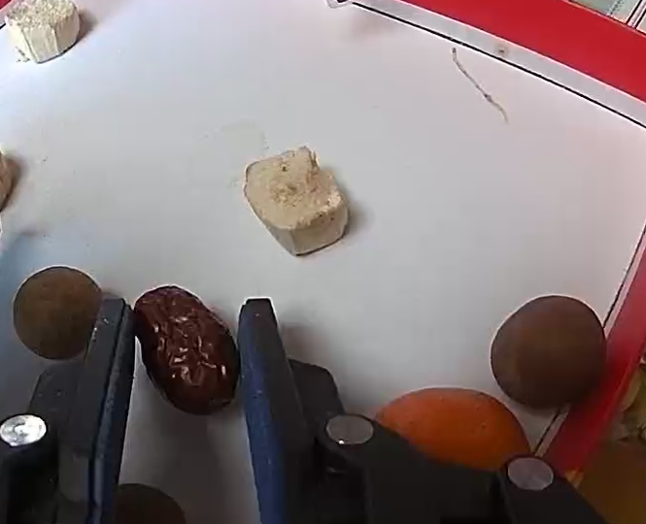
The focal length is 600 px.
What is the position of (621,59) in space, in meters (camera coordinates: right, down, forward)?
(0.088, -0.052, 0.149)

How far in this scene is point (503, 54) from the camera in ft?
0.575

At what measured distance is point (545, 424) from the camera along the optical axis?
0.119 metres

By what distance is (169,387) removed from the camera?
12.2 cm

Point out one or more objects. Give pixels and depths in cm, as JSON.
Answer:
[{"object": "red date", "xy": [185, 360], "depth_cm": 12.1}]

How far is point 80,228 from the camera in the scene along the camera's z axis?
0.160 meters

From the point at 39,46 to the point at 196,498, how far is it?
0.562 feet

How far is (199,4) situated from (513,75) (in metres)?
0.118

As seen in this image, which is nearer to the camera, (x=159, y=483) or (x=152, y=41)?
(x=159, y=483)

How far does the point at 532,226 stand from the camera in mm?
148

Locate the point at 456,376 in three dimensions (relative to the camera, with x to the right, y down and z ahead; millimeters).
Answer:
(30, 26, 131)

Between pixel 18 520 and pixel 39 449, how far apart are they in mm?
12

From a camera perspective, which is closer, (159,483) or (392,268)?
(159,483)

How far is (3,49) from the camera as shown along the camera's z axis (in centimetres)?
21.1

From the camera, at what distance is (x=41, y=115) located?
18.6 cm

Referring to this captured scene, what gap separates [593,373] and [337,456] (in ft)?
0.196

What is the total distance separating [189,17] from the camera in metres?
0.203
